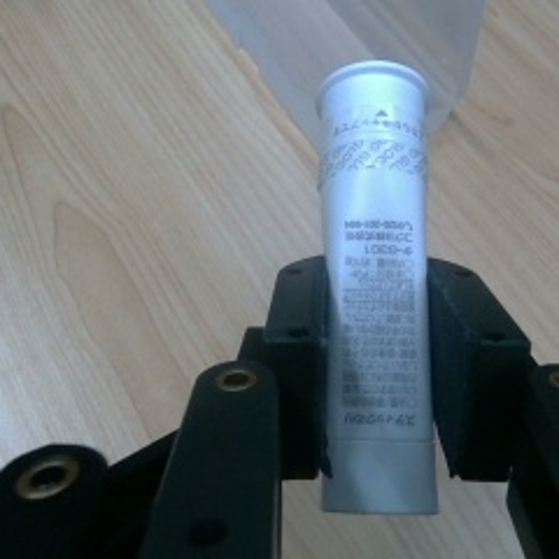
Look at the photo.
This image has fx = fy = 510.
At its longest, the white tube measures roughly 9.3 centimetres.
